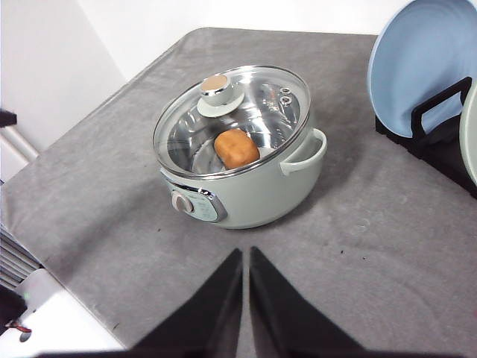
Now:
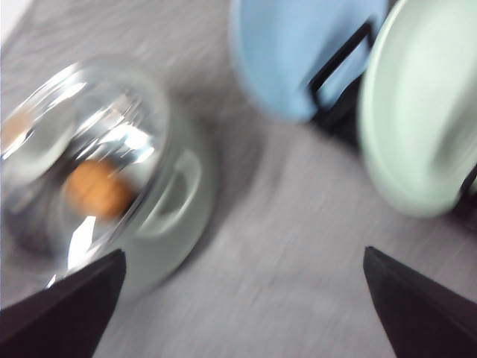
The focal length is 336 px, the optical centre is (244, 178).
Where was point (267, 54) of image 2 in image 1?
[388, 81]
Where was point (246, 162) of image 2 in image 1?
[345, 163]
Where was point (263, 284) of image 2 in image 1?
[348, 245]
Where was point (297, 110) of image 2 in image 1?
[399, 129]
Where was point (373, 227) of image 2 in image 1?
[448, 222]
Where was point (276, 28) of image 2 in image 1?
[399, 67]
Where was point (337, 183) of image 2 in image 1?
[422, 188]
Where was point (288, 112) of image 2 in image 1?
[392, 128]
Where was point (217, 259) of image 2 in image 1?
[311, 222]
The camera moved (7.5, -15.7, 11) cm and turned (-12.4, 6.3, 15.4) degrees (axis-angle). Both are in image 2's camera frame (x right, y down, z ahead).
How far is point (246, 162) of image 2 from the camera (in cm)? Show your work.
Same point in image 1: (345, 163)
Lens distortion: small
Corrected for the turn = (345, 163) rotated by (12.4, -6.3, -15.4) degrees = (292, 68)
Shift in y = 68 − 162 = -94 px
Pixels from centre = 68 − 178 = -110 px
Depth = (focal length × move down − pixels from centre × move ahead) ÷ shift = (336 × (-15.7) − (-110) × 11) ÷ (-94) = (-5275.2 − (-1210)) ÷ (-94) = -4065.2 ÷ (-94) = 43.2 cm
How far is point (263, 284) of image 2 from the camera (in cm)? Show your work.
Same point in image 1: (348, 245)
Lens distortion: small
Corrected for the turn = (348, 245) rotated by (12.4, -6.3, -15.4) degrees = (312, 147)
Shift in y = 147 − 284 = -137 px
Pixels from centre = 147 − 178 = -31 px
Depth = (focal length × move down − pixels from centre × move ahead) ÷ shift = (336 × (-15.7) − (-31) × 11) ÷ (-137) = (-5275.2 − (-341)) ÷ (-137) = -4934.2 ÷ (-137) = 36.0 cm
